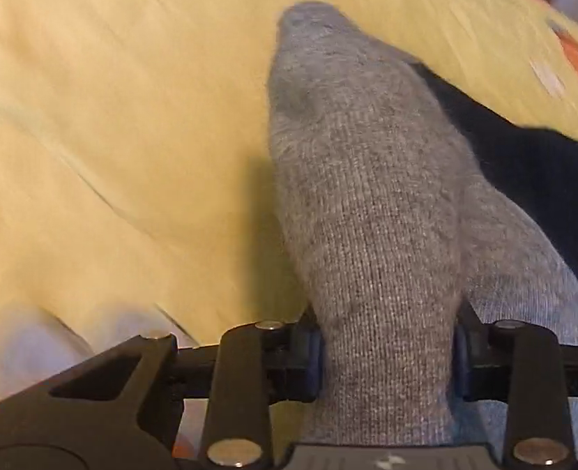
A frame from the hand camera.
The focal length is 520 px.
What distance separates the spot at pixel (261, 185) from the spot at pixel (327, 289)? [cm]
12.0 centimetres.

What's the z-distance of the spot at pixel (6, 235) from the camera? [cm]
17.0 centimetres.

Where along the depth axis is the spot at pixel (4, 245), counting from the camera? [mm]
168 millimetres.

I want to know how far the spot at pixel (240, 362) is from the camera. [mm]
91 millimetres.

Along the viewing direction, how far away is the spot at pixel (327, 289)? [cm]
12.5 centimetres.

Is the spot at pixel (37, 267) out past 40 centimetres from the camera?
No.

